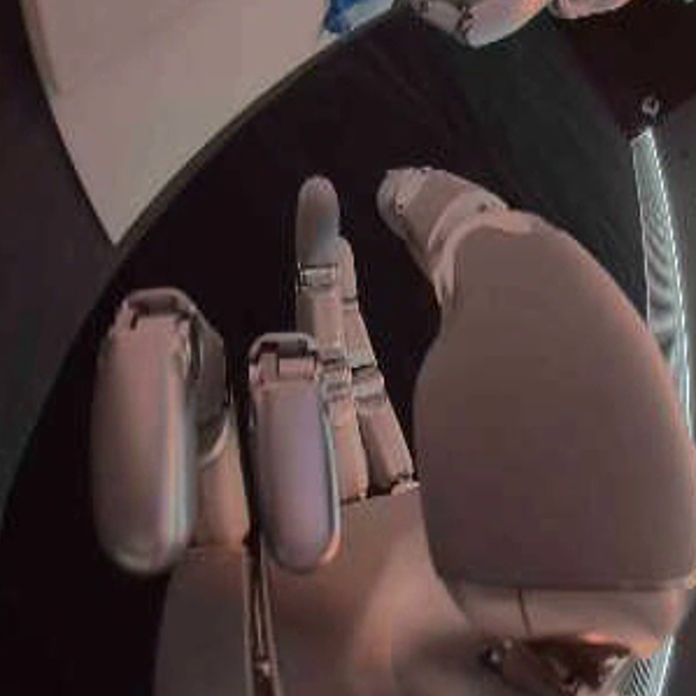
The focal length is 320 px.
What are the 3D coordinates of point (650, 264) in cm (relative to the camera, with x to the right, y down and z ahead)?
(208.0, -43.0, 147.3)

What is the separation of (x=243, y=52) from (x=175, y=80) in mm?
60

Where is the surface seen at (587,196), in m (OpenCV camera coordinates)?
(1.204, -0.614, 1.207)

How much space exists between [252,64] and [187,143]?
6.8 centimetres

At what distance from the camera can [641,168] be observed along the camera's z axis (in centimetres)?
170.6

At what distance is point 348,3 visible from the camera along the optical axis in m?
0.214

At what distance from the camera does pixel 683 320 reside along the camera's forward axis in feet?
3.762

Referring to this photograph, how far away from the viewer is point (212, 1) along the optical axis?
0.124 meters

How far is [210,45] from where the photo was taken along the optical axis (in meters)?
0.149

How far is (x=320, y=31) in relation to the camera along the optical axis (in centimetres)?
24.2

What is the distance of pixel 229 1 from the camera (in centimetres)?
13.3

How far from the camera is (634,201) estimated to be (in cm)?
164.1

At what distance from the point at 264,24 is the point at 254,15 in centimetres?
1.7

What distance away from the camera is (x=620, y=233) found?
138.3 centimetres

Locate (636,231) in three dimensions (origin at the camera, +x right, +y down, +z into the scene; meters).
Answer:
(2.080, -0.655, 1.574)
